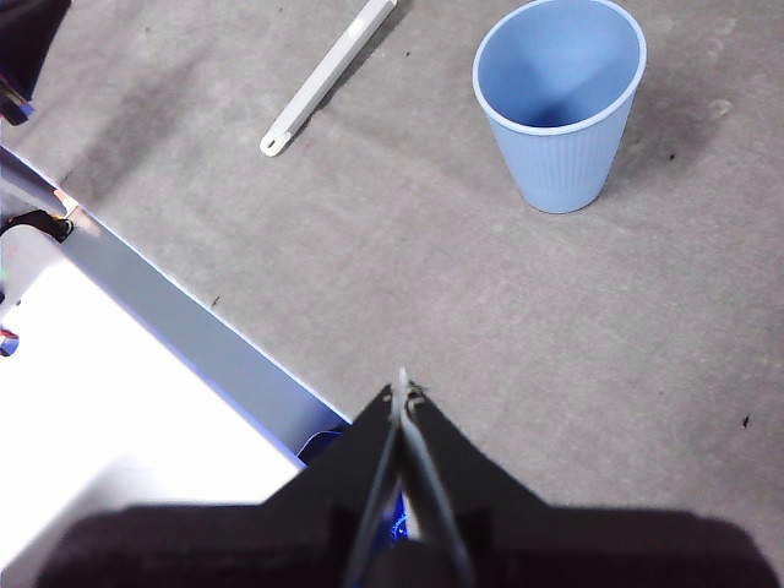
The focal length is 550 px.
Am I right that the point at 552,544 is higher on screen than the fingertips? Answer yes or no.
no
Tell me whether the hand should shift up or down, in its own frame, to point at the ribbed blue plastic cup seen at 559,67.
up
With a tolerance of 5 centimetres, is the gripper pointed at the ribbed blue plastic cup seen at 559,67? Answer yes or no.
no
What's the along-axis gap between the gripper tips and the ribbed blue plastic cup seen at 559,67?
approx. 21.8 centimetres
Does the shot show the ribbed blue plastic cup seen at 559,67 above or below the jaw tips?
above
